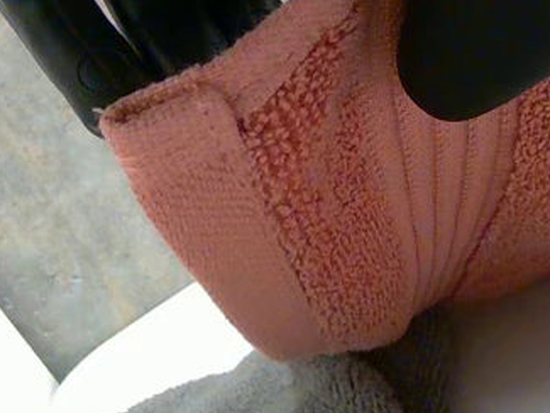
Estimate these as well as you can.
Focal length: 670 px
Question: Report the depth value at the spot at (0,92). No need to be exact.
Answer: roughly 574 millimetres

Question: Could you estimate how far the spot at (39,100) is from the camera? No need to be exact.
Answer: roughly 580 millimetres

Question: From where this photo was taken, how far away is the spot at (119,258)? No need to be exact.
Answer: roughly 618 millimetres

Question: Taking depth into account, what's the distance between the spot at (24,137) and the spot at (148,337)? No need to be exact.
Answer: roughly 206 millimetres

